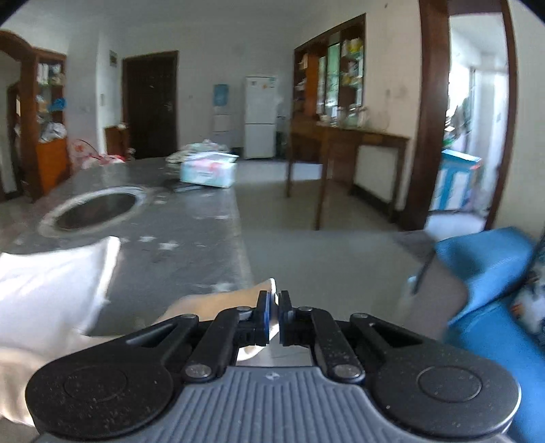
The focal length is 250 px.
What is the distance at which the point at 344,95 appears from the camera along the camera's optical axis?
268.5cm

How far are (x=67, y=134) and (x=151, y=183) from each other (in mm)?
3586

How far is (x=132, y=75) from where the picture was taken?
3291mm

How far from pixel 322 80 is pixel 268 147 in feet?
4.812

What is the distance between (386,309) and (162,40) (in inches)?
191.91

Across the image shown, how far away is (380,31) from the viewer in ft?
5.255

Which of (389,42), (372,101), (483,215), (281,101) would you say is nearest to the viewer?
(389,42)

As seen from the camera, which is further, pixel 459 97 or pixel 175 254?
pixel 459 97

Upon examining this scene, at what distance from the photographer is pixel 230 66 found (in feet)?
11.756

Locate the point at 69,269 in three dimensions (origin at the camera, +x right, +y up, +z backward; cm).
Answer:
(-30.4, -5.0, -28.9)

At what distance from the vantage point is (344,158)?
269.6 cm

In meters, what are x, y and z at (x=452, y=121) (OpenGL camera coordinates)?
(2.174, 1.366, -2.232)

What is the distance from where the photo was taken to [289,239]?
5.837 feet

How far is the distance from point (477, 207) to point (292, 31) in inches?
162.43

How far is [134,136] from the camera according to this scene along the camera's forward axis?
3833mm

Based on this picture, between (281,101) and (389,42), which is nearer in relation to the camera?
(389,42)

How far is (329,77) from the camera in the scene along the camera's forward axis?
3.376m
